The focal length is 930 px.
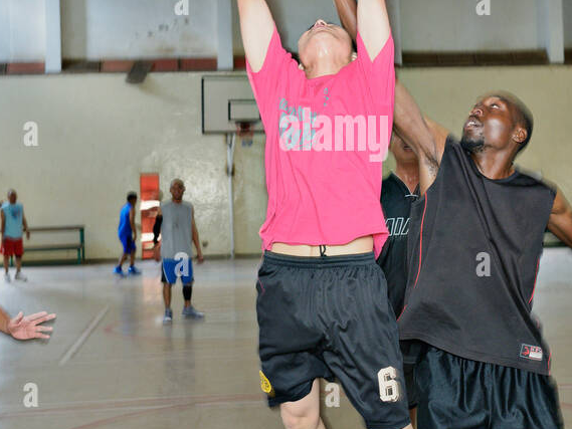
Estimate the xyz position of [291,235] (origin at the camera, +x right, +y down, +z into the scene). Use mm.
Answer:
(19, 71, 3215)

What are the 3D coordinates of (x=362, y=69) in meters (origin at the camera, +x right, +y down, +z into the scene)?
(0.26, -0.50, 3.17)

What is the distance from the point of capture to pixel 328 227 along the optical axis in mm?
3151

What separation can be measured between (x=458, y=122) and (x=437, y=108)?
638 mm

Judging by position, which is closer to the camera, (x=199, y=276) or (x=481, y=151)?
(x=481, y=151)

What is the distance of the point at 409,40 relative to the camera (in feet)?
76.8

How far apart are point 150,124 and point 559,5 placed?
10756mm

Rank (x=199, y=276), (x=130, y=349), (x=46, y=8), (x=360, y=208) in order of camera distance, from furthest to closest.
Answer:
(x=46, y=8) → (x=199, y=276) → (x=130, y=349) → (x=360, y=208)

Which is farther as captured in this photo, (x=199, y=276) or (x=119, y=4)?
(x=119, y=4)

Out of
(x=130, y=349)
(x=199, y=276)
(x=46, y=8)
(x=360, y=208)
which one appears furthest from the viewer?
(x=46, y=8)

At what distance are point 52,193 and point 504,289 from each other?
20561 mm

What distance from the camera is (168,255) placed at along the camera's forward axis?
11654 mm

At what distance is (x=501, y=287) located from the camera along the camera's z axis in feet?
10.6

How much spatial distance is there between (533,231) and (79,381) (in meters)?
5.37

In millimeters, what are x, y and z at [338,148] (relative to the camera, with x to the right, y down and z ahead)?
(178, -226, 3155)

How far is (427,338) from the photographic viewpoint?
3.20 m

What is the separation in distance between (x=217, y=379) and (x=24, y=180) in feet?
53.1

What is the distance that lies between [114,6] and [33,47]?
2191 mm

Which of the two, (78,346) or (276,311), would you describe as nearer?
(276,311)

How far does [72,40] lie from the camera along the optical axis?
75.8ft

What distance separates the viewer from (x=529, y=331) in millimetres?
3196

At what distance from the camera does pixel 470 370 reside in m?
3.18

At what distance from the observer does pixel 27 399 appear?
7102 millimetres
